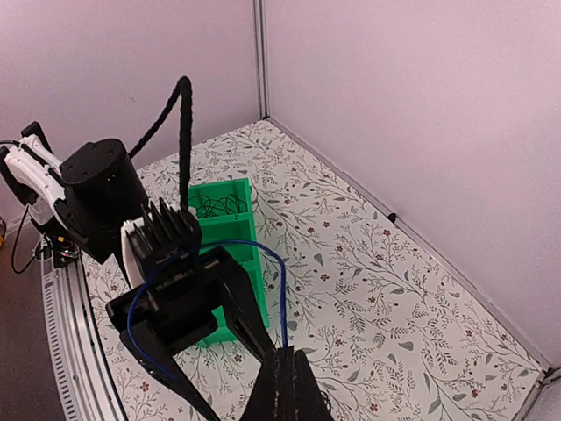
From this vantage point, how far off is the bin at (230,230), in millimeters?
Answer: 619
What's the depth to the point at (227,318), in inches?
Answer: 8.5
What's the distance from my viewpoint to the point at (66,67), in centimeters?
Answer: 59.7
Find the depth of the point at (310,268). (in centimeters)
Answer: 61.3
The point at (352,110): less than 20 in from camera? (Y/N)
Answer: N
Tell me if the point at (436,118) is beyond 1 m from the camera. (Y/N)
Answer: N
